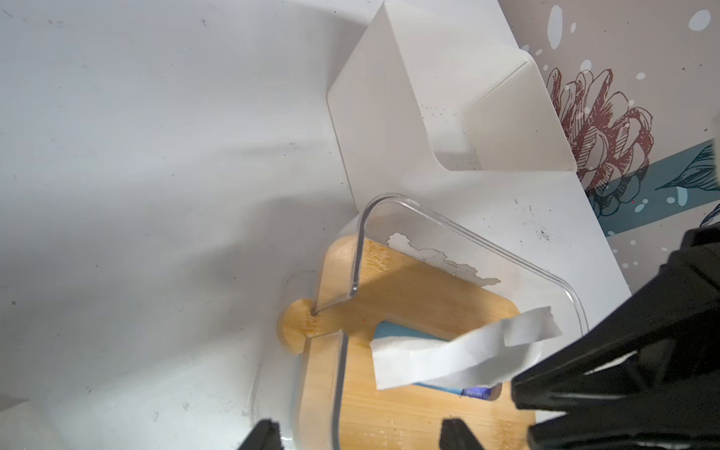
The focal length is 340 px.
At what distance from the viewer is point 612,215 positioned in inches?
23.99

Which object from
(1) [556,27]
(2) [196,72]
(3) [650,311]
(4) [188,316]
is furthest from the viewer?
(1) [556,27]

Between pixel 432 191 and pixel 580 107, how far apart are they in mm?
539

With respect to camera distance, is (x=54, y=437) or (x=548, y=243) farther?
(x=548, y=243)

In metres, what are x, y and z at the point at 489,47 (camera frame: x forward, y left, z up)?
(0.323, -0.122, 0.156)

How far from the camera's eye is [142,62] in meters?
0.23

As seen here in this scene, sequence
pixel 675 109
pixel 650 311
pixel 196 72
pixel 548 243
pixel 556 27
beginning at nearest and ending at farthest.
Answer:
pixel 650 311 < pixel 196 72 < pixel 548 243 < pixel 675 109 < pixel 556 27

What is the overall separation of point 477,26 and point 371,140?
15.92 inches

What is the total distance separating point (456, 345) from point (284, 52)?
0.27 metres

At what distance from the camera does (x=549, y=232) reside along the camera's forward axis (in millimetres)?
459

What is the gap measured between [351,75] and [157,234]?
17.7 centimetres

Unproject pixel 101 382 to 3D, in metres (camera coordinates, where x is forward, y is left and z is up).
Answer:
(0.164, 0.127, -0.073)

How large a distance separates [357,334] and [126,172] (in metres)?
0.16

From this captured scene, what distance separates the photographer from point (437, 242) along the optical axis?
0.20m

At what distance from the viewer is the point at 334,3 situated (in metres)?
0.36

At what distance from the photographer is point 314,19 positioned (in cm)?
33.8

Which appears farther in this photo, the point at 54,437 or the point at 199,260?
the point at 199,260

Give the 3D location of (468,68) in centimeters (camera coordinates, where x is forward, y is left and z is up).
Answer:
(34.8, -11.0, 14.7)

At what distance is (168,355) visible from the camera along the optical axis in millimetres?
182

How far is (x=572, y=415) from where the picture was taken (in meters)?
0.12

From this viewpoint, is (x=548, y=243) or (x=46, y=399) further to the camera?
(x=548, y=243)

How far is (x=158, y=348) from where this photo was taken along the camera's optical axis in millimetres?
181

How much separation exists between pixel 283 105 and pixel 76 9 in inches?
5.31
